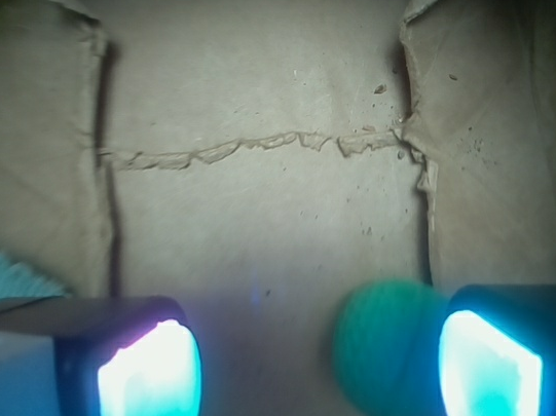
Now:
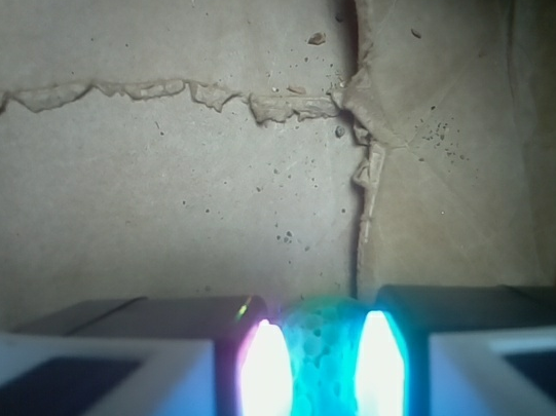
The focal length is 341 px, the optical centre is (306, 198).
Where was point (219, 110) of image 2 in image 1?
[319, 150]
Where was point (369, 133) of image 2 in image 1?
[423, 154]
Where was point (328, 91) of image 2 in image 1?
[391, 127]
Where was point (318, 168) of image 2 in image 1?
[387, 182]
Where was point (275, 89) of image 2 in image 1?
[354, 130]
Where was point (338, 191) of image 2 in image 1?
[402, 197]
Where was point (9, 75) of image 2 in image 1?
[188, 141]
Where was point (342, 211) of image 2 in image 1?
[406, 210]
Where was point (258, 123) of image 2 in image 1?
[344, 156]
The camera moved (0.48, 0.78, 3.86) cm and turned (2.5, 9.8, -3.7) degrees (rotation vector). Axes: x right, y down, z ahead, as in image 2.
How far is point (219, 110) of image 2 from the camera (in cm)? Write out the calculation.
Same point in image 1: (319, 150)
Lens distortion: small
Corrected for the turn = (319, 150) rotated by (-2.5, -9.8, 3.7) degrees = (263, 164)
Shift in y = 164 - 110 = 54 px
Pixels from centre = 164 - 198 = -34 px
Depth = (focal length × move down - pixels from centre × move ahead) / shift = (341 × 0.78 - (-34) × 3.86) / 54 = (265.98 - (-131.24)) / 54 = 397.22 / 54 = 7.4 cm
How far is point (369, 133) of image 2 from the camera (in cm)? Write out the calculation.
Same point in image 1: (423, 154)
Lens distortion: small
Corrected for the turn = (423, 154) rotated by (-2.5, -9.8, 3.7) degrees = (363, 176)
Shift in y = 176 - 133 = 43 px
Pixels from centre = 176 - 198 = -22 px
Depth = (focal length × move down - pixels from centre × move ahead) / shift = (341 × 0.78 - (-22) × 3.86) / 43 = (265.98 - (-84.92)) / 43 = 350.9 / 43 = 8.2 cm
